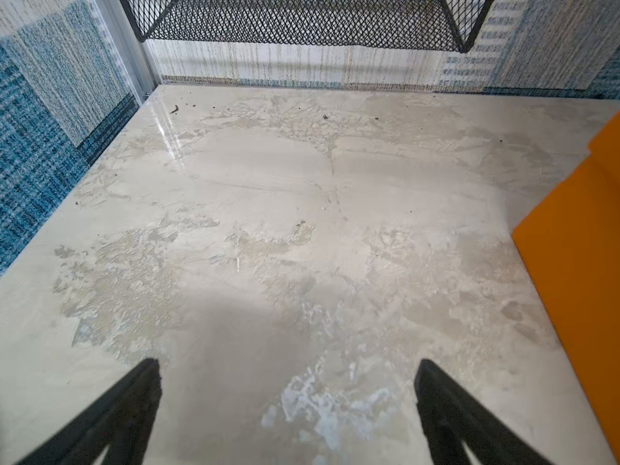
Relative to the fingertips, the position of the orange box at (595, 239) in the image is higher.
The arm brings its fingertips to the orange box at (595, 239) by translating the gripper 0.17 m to the right, 0.02 m up and 0.06 m forward.
